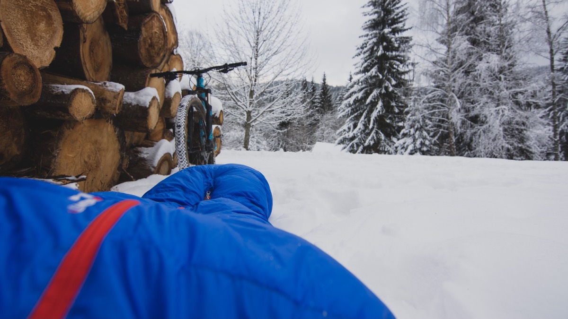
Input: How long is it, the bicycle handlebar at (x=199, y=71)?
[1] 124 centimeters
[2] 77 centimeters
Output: 2
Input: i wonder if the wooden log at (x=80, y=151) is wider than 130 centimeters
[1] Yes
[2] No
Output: 2
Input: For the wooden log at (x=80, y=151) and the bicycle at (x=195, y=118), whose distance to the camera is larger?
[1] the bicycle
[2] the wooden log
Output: 1
